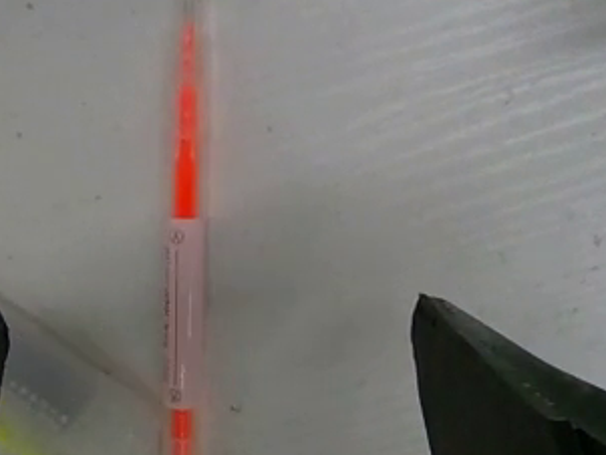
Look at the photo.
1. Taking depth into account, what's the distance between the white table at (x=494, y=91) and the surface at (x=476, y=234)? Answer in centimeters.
3.4 cm
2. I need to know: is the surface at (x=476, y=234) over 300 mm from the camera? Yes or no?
no
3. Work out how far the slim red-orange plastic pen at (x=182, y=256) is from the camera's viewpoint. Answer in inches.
7.6 in
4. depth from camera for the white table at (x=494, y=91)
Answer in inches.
7.3 in
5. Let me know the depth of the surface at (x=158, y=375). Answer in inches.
8.0 in
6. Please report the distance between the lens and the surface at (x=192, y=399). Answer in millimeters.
201 mm
